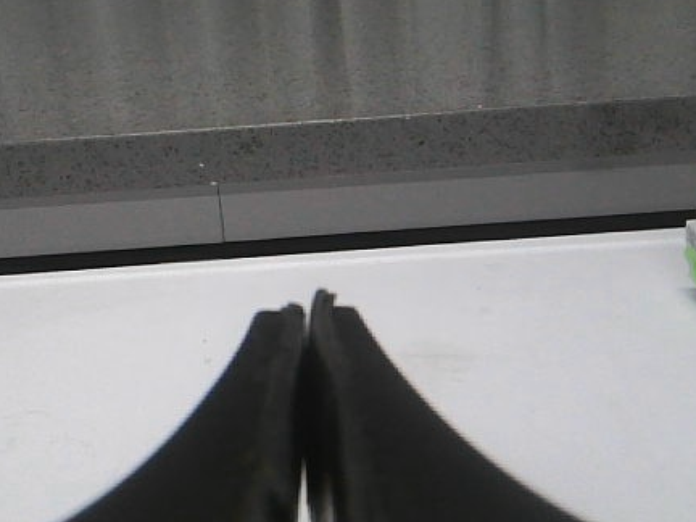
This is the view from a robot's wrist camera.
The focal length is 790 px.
[request] Along the viewing direction, how far away is the dark stone ledge at column 271, row 147, in centimetres?
[reply] 50.2 centimeters
[request] camera to pixel column 550, row 252 distance pls
[centimetres]
[reply] 53.3 centimeters
[request] Tell me how far into the scene pixel column 232, row 279 sits, measured from the camera. [centimetres]
[reply] 52.1 centimeters
[request] is pixel column 189, row 129 nearer to camera compared to pixel column 252, row 368
[reply] No
[request] which one closer to camera, pixel column 468, row 256 or pixel column 633, row 366?
[reply] Pixel column 633, row 366
[request] Estimate how far the dark stone ledge at column 271, row 147 lies from pixel column 252, row 368 in the physical scene. [centimetres]
[reply] 41.1 centimeters
[request] From the camera's point of view, is pixel column 550, row 466 more than 20 centimeters away?
[reply] Yes
